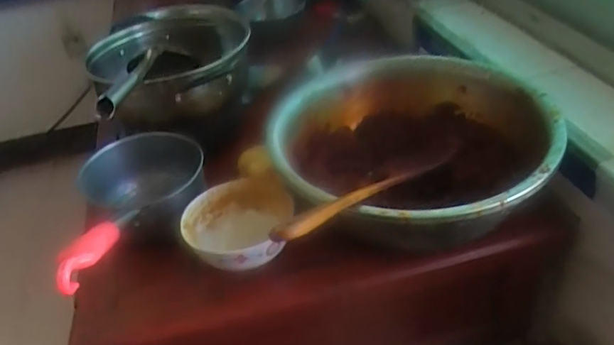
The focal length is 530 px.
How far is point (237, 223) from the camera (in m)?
0.608
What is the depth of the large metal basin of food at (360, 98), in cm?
66.7
